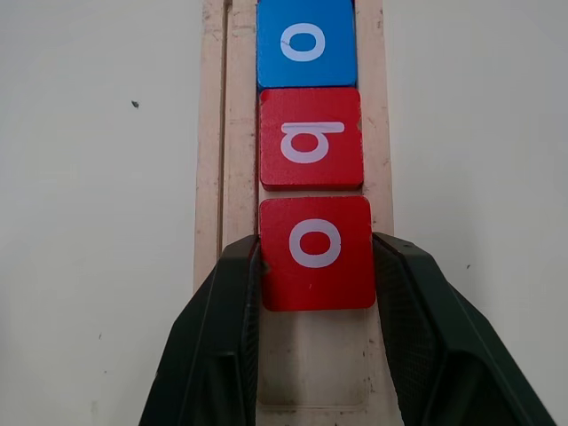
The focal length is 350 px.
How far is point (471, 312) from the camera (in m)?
0.06
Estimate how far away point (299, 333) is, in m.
0.10
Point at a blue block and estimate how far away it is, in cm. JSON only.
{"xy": [304, 35], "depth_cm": 10.5}
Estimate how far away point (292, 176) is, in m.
0.10
